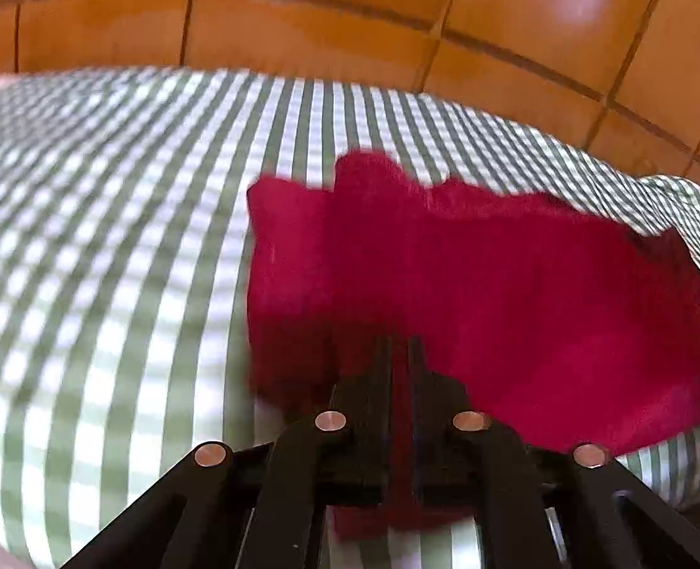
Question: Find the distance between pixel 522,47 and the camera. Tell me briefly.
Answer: Pixel 522,47 has a depth from the camera of 498 mm.

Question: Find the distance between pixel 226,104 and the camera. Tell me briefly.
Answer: Pixel 226,104 has a depth from the camera of 404 mm.

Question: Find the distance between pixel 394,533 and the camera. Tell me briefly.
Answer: Pixel 394,533 has a depth from the camera of 150 mm.

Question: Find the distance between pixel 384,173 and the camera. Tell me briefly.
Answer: Pixel 384,173 has a depth from the camera of 237 mm.

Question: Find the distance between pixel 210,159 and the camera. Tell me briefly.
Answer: Pixel 210,159 has a depth from the camera of 322 mm.

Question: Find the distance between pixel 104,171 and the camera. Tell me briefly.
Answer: Pixel 104,171 has a depth from the camera of 273 mm.

